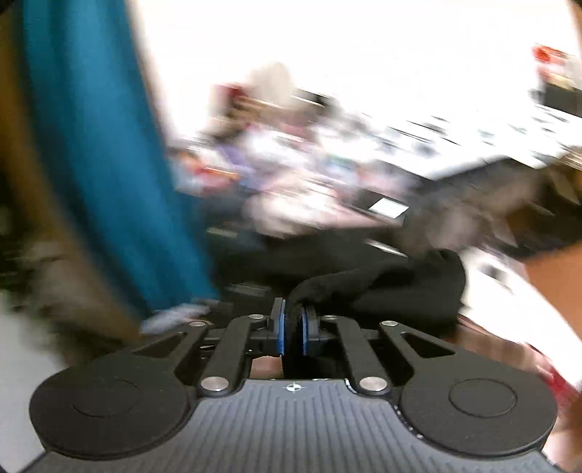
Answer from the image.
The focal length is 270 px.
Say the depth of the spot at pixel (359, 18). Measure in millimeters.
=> 777 mm
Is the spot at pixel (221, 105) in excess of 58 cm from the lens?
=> Yep
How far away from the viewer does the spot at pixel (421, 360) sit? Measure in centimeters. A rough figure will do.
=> 7 cm
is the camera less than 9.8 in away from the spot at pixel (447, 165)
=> Nope
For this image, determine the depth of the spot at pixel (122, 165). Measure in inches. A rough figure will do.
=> 16 in
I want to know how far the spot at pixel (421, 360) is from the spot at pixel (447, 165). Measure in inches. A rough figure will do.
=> 28 in
